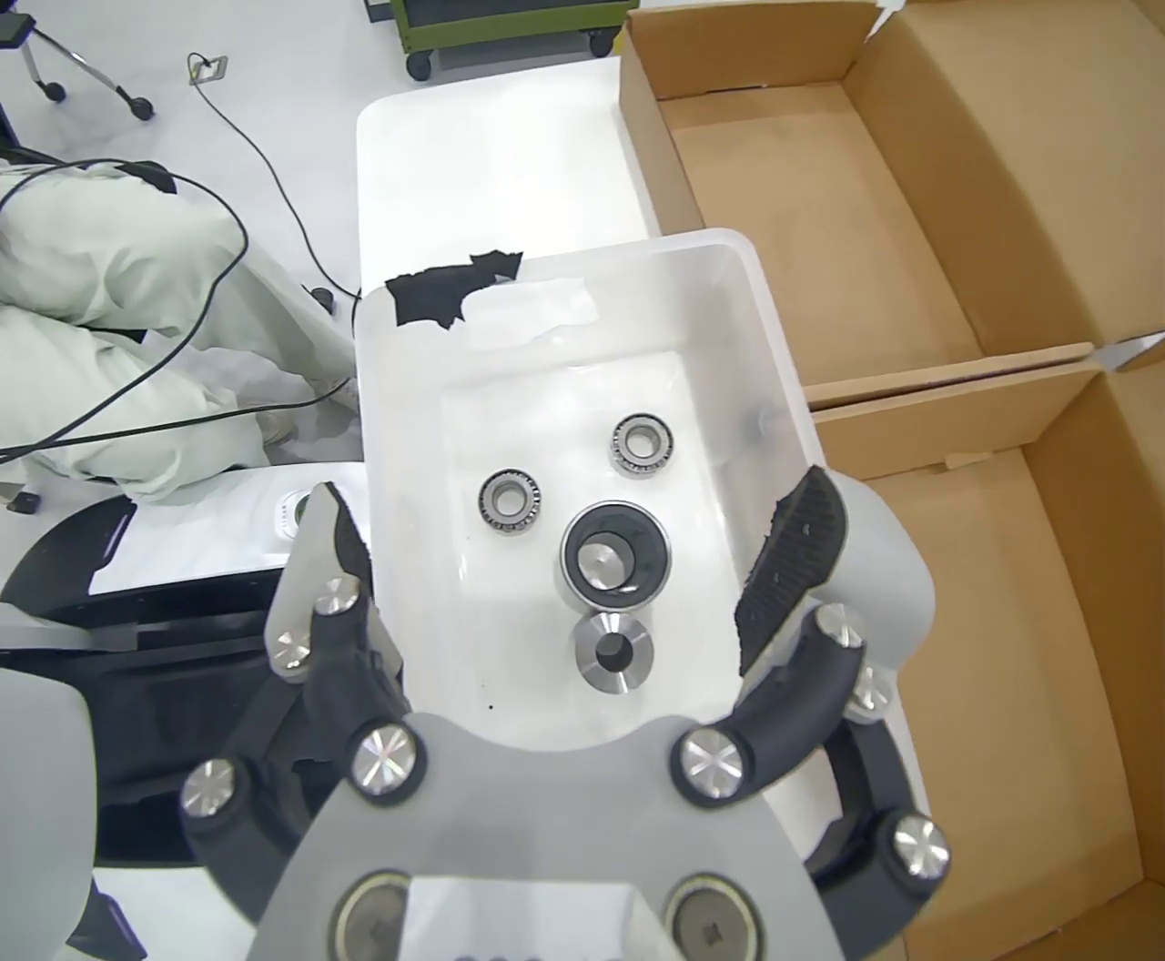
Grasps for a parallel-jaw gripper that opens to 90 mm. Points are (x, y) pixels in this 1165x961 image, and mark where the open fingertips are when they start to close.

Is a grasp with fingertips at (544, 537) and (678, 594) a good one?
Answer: Yes

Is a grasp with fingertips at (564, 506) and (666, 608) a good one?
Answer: Yes

